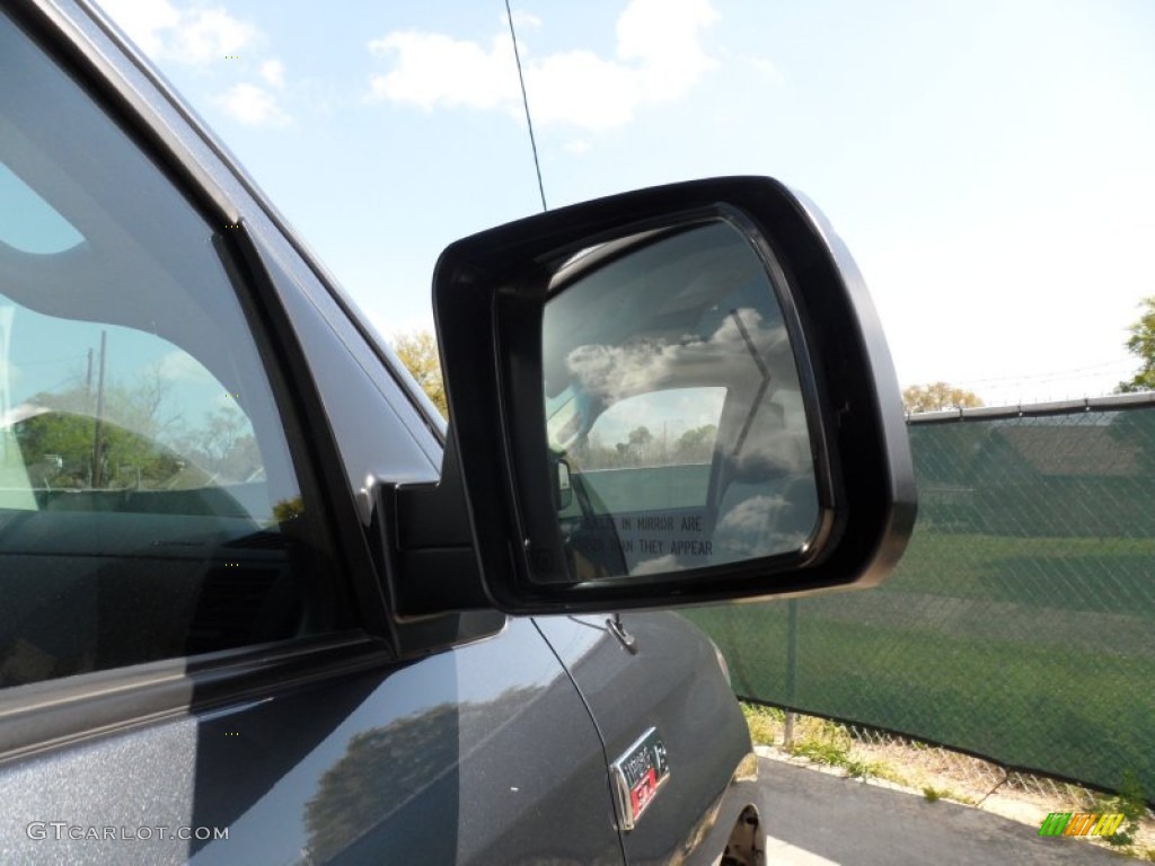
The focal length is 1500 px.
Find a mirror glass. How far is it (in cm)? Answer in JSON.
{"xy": [673, 406], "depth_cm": 86.8}
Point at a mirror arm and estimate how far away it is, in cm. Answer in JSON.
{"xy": [430, 545], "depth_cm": 82.8}
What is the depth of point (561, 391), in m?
0.86
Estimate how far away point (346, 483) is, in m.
0.82
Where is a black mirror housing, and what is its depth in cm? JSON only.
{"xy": [520, 389], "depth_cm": 84.1}
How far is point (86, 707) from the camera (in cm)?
65.7
